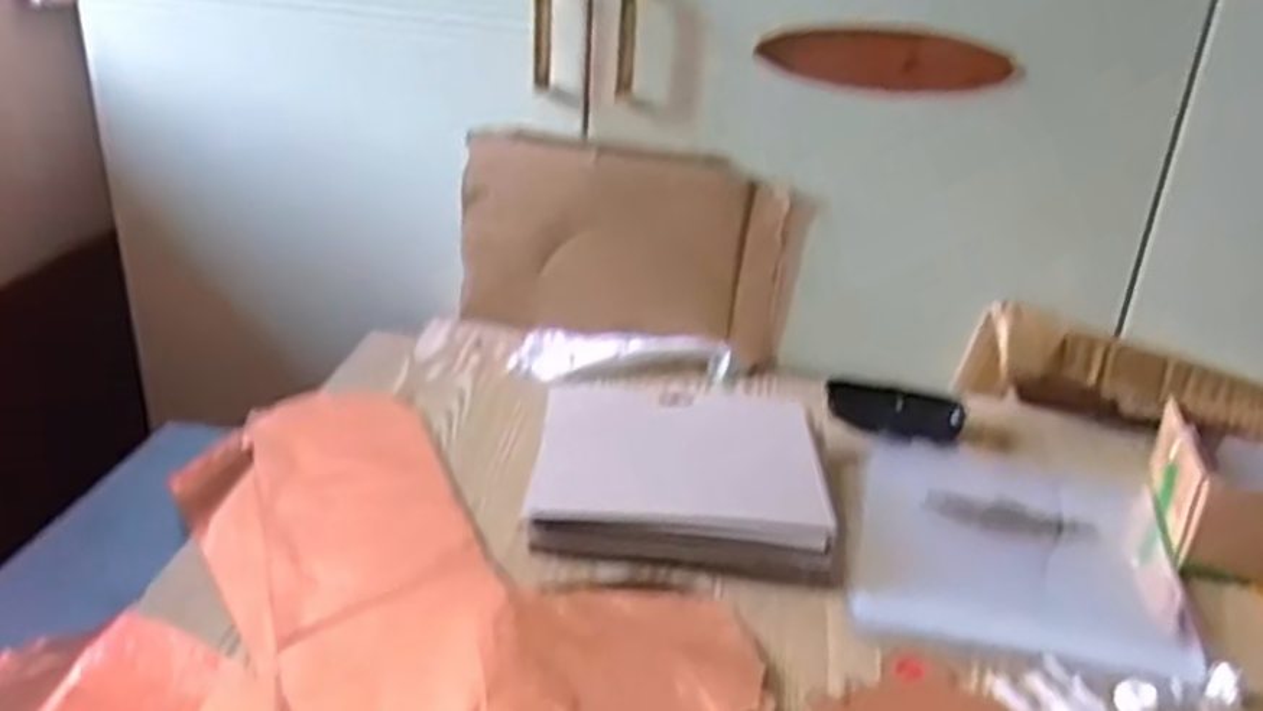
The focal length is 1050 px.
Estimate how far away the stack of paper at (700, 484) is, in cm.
72.6
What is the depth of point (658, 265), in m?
0.872
